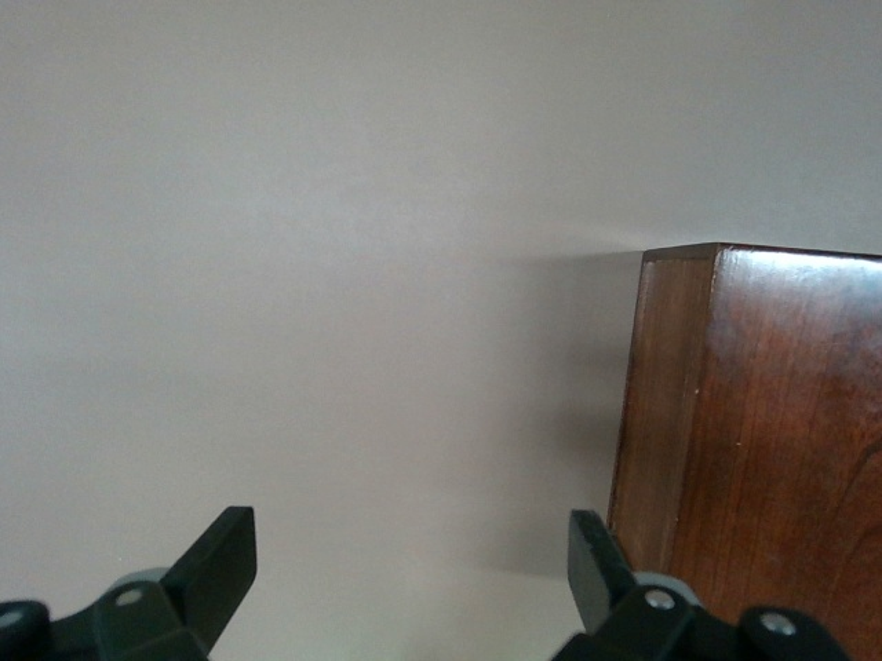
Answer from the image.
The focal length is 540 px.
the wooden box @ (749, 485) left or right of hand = right
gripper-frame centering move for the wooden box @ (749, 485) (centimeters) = right by 24.5, down by 7.5
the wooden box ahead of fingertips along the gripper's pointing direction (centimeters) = 24.1
